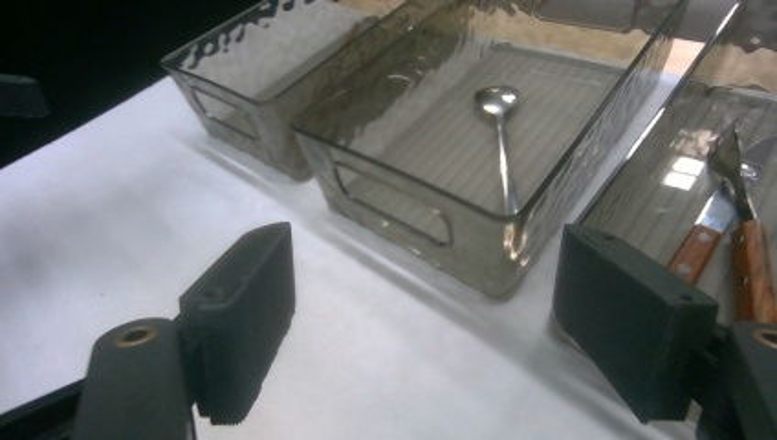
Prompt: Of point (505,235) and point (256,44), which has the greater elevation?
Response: Point (505,235) is higher.

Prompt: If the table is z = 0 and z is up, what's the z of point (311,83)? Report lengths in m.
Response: Its height is 0.070 m.

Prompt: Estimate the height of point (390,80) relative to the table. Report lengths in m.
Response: It's 0.053 m up.

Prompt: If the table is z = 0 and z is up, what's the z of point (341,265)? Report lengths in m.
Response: Its height is 0.000 m.

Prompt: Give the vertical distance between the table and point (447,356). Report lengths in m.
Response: Its height is 0.000 m.

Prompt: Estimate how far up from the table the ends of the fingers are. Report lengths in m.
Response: I'd estimate 0.123 m.

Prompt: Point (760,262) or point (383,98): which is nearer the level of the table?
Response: Point (760,262) is lower.

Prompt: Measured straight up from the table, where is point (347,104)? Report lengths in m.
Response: Its height is 0.060 m.

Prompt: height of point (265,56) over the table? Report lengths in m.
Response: It's 0.030 m up.

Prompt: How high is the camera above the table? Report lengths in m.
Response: It's 0.214 m up.

